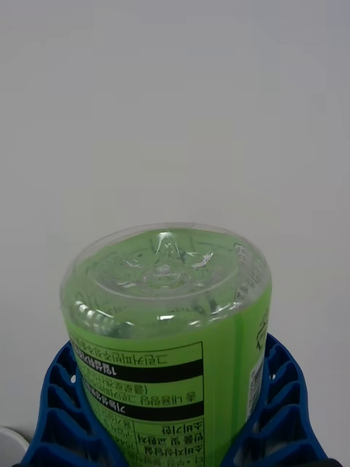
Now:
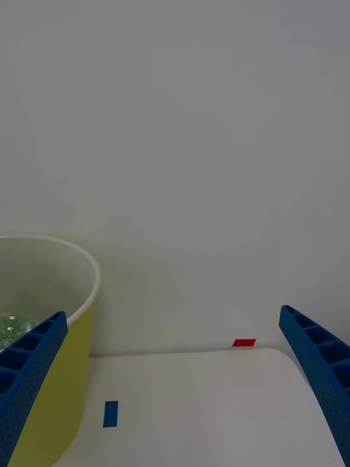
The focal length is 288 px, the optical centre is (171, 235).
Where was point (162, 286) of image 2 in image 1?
out of view
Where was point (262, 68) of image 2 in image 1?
out of view
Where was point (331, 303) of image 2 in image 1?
out of view
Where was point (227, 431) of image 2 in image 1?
out of view
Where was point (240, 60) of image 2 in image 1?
out of view
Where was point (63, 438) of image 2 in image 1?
out of view
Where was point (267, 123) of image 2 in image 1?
out of view
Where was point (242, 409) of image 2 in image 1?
out of view
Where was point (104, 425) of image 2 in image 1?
out of view
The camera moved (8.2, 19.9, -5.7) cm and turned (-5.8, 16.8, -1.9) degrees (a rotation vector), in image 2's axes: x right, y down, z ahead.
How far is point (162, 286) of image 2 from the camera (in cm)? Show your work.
Match in image 1: out of view, so can't triangulate
Estimated depth ≈ 45.9 cm
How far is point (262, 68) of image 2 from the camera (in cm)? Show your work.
Match in image 1: out of view, so can't triangulate
Estimated depth ≈ 33.7 cm
